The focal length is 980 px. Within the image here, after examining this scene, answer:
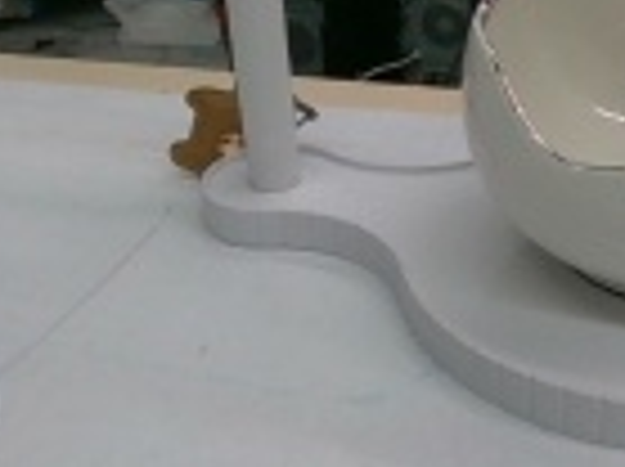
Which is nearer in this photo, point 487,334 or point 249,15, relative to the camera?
point 487,334

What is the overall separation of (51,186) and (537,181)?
0.780 ft

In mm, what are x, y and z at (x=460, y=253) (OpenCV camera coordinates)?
(49, 6, 322)

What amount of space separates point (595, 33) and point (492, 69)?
2.77 inches

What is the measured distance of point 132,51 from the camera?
2526 millimetres

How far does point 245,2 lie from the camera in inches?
13.28

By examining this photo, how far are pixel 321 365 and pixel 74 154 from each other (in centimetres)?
20.4

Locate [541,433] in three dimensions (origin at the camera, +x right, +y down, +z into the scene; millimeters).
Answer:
(62, 54, 265)

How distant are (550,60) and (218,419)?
0.155m

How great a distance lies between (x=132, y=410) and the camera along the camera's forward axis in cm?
28.9

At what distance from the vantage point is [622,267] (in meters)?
0.266

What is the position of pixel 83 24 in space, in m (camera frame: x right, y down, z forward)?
(-0.638, -0.585, 2.724)

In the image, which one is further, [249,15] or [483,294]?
[249,15]

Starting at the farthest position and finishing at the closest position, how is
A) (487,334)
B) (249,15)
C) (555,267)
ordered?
1. (249,15)
2. (555,267)
3. (487,334)

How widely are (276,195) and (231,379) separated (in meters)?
0.093

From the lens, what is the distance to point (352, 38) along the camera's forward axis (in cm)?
179.7

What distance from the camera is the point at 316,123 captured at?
0.461m

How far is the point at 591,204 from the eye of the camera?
25.3 cm

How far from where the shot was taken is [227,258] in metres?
0.360

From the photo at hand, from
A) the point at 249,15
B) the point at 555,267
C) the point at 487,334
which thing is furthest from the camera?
the point at 249,15

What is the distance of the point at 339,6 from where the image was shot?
1.725 metres

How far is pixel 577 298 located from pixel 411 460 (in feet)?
0.247
